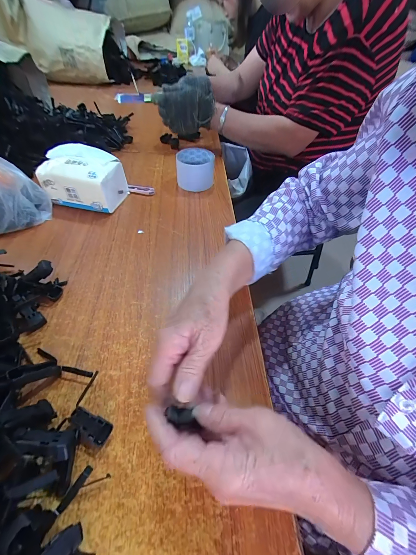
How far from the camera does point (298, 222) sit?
31.3 centimetres

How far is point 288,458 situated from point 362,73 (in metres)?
0.723

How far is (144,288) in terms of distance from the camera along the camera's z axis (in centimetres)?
36.3

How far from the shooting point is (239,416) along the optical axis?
0.192 meters

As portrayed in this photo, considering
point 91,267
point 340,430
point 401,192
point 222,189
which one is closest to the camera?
point 401,192

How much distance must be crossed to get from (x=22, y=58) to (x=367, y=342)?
994mm

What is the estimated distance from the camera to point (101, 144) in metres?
0.621

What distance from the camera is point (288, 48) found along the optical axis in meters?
0.630

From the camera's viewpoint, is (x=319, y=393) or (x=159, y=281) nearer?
(x=319, y=393)

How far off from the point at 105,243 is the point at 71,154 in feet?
0.591

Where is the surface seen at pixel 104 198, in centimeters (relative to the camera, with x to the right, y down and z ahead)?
(-19.0, -14.5, 43.8)

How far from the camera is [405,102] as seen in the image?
0.183m

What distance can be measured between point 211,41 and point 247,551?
1896 mm

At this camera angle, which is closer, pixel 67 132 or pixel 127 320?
pixel 127 320

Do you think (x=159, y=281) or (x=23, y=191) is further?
(x=23, y=191)

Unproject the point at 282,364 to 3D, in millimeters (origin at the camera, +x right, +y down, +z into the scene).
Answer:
(118, 138, 379)

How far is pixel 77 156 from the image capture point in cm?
43.3

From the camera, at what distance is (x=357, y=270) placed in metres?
0.216

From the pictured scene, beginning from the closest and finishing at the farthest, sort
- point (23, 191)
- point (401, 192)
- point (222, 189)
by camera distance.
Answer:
point (401, 192)
point (23, 191)
point (222, 189)

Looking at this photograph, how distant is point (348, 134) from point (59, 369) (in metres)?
0.813

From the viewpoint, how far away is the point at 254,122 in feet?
1.908

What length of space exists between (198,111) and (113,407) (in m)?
0.631

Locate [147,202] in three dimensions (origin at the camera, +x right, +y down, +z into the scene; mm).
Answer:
(-128, -157, 499)
